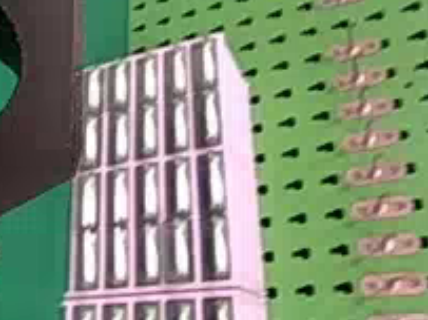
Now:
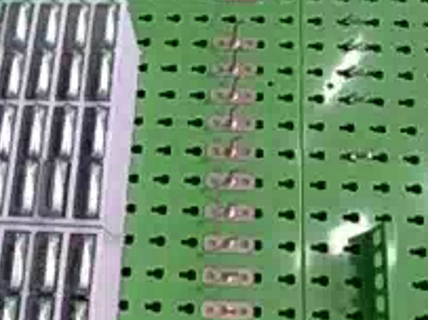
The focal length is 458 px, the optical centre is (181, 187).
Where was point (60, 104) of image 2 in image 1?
[169, 158]
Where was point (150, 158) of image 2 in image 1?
[280, 198]
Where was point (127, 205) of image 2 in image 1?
[263, 254]
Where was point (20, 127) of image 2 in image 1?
[134, 190]
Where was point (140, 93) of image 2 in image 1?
[256, 128]
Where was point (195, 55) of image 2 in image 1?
[309, 73]
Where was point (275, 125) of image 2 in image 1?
[424, 131]
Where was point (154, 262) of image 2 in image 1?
[306, 315]
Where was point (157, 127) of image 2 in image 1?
[281, 161]
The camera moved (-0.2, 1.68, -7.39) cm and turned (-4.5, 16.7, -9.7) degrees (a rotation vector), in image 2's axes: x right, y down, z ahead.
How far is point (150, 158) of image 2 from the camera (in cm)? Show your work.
Same point in image 1: (280, 198)
Lens distortion: small
Corrected for the turn = (280, 198) rotated by (4.5, -16.7, 9.7) degrees = (145, 167)
Disparity in y = 167 − 158 = 9 px, too small to triangulate
Depth ≈ 74.8 cm
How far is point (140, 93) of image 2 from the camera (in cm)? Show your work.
Same point in image 1: (256, 128)
Lens distortion: small
Corrected for the turn = (256, 128) rotated by (4.5, -16.7, 9.7) degrees = (134, 94)
Disparity in x = 134 − 140 = -6 px, too small to triangulate
Depth ≈ 79.4 cm
